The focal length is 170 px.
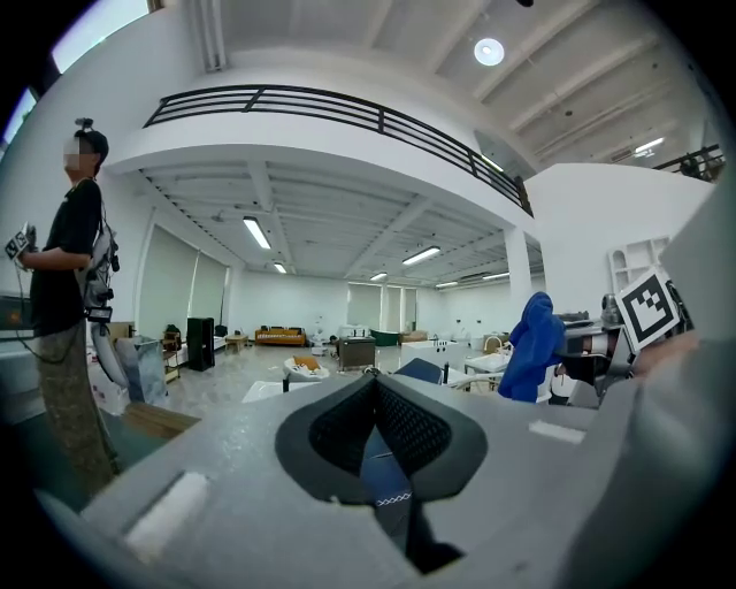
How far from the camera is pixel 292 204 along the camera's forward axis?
89.33 inches

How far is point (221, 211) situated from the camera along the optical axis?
6.096 feet

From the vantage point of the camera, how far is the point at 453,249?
3.774 metres

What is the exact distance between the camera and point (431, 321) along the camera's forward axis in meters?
5.405

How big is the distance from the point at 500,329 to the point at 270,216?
664.2 centimetres

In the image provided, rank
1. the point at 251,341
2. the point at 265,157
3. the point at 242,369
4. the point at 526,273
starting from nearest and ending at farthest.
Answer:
the point at 265,157 < the point at 526,273 < the point at 242,369 < the point at 251,341

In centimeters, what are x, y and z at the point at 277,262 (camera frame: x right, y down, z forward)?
(-257.1, -77.7, 441.6)

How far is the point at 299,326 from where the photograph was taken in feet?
16.843

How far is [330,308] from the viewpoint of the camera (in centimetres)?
543.3

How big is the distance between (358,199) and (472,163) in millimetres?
1864

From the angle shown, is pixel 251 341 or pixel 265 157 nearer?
pixel 265 157

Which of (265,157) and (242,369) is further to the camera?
(242,369)

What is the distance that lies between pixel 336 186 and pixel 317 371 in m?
3.024

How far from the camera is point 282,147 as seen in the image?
1079 millimetres

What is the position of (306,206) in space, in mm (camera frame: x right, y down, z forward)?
(-961, -1259, 2348)

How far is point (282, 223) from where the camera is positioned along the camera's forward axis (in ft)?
9.311

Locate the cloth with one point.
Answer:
(534, 344)

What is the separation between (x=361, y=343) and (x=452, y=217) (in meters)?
3.163
